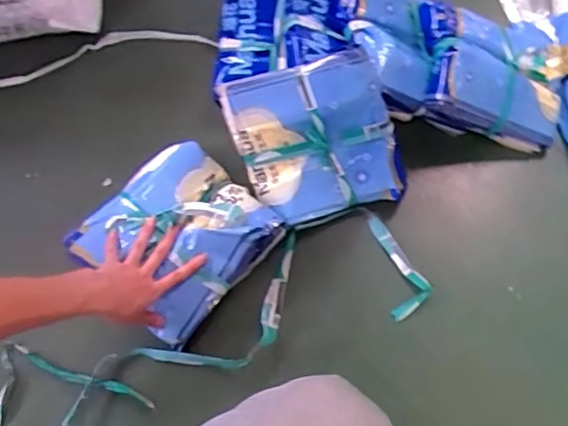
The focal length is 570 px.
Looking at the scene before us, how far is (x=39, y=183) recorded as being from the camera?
2.962ft

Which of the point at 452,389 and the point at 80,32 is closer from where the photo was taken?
the point at 452,389

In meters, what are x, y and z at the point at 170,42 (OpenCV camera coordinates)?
(-0.186, -0.284, 0.961)

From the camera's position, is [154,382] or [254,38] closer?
[154,382]

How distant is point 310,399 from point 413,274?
36.2 cm

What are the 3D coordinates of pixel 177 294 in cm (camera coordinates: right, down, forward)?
(-13.9, 10.8, 77.4)

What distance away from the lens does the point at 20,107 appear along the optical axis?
3.211 ft

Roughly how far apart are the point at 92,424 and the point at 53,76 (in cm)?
55.9

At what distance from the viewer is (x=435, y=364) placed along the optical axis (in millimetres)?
763

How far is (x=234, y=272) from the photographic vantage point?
0.777 m

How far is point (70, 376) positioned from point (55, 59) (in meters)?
0.525

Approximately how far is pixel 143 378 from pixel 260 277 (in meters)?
0.202

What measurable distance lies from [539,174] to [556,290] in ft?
0.630

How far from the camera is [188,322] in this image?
0.771 m

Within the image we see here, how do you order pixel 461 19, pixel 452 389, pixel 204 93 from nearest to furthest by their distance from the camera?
1. pixel 452 389
2. pixel 461 19
3. pixel 204 93

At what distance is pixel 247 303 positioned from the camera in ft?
2.767

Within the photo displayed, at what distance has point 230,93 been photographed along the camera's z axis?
79.4 centimetres

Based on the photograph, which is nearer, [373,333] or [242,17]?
[373,333]

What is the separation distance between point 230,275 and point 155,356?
5.73 inches

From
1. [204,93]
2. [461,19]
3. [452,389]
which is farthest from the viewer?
[204,93]

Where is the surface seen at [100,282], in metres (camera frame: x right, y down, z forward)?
(-0.198, 0.076, 0.643)

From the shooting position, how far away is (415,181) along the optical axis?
0.867 meters

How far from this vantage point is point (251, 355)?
77.3cm
